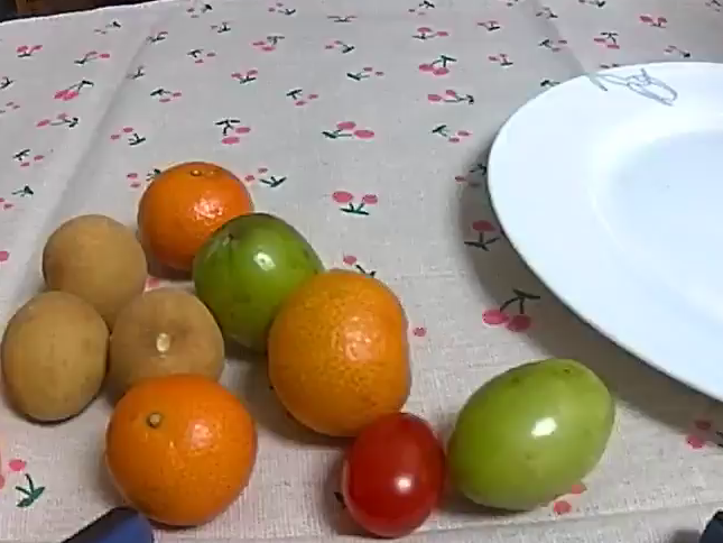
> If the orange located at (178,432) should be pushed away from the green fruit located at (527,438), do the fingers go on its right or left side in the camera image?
right
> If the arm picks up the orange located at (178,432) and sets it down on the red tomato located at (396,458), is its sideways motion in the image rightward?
yes
